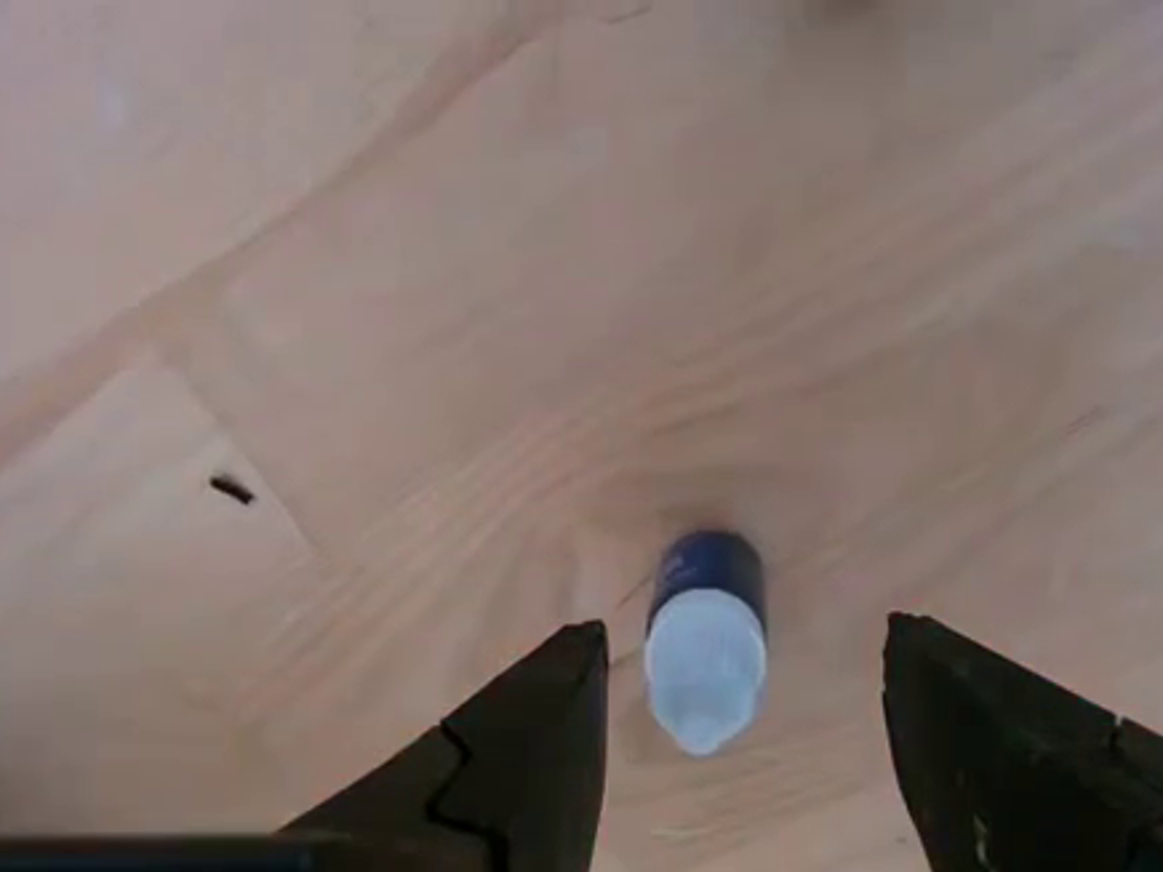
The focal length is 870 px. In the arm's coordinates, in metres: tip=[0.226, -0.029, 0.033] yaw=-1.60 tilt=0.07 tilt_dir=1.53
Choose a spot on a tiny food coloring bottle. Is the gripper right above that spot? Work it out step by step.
Tiny food coloring bottle: pixel (705, 636)
Spot straight below the gripper: (736, 565)
Error right in the picture ≈ -0.005 m
Error up in the picture ≈ -0.007 m
Picture right, in the arm's axes = (cos(yaw), sin(yaw)) = (cos(-1.60), sin(-1.60)) = (-0.029, -1.000)
Picture up, in the arm's axes = (-sin(yaw), cos(yaw)) = (1.000, -0.029)
Move = error right × picture right + error up × picture up = -0.005 × (-0.029, -1.000) + (-0.007) × (1.000, -0.029) = (-0.007, 0.005) m
Target = tip + move = (0.226, -0.029) + (-0.007, 0.005) = (0.219, -0.024) m
Distance to move = √((-0.007)² + 0.005²) = 0.009 m
Lined up (within 0.02 m)? 0.009 < 0.02, so yes
